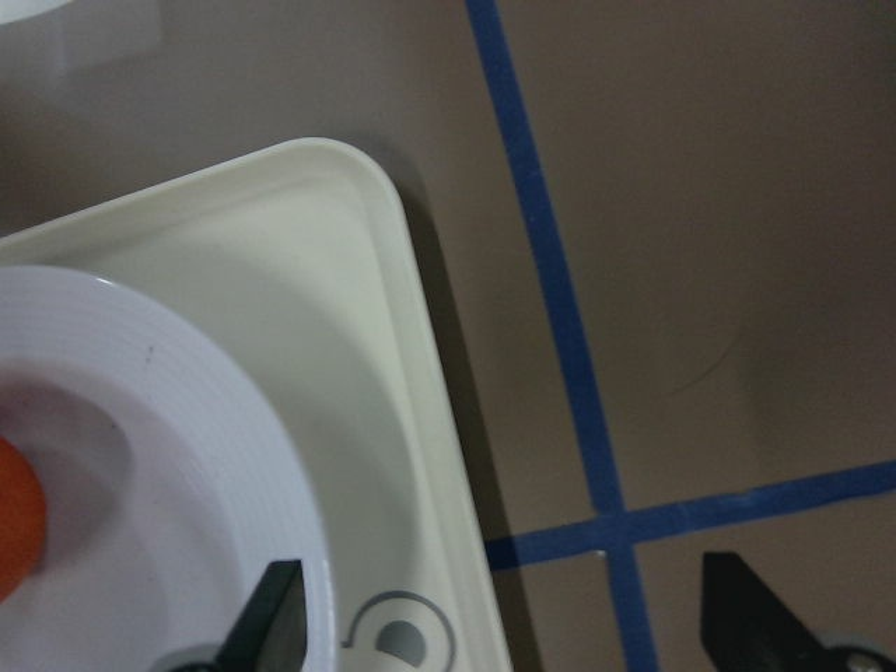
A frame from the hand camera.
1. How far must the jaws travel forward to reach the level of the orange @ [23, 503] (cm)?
6.5 centimeters
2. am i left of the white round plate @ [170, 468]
No
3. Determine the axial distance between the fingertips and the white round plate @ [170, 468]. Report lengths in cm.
6.6 centimeters
